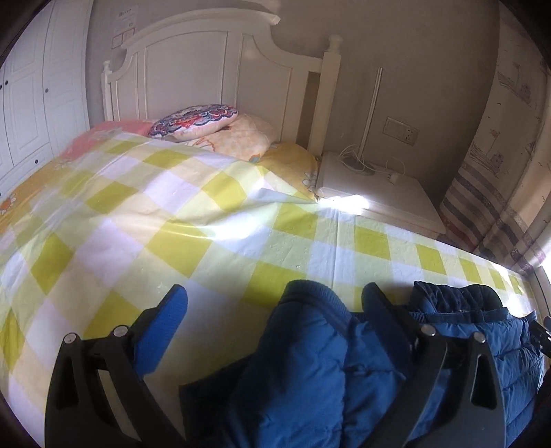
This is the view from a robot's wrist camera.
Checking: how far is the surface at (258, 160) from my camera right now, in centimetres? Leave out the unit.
76.8
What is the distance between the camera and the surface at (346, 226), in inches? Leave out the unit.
12.3
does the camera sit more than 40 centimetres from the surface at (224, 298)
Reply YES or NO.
NO
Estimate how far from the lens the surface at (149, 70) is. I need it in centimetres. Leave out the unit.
80.0
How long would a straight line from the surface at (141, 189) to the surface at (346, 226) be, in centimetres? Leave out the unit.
29.1
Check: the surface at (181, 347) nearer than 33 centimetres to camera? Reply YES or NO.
YES
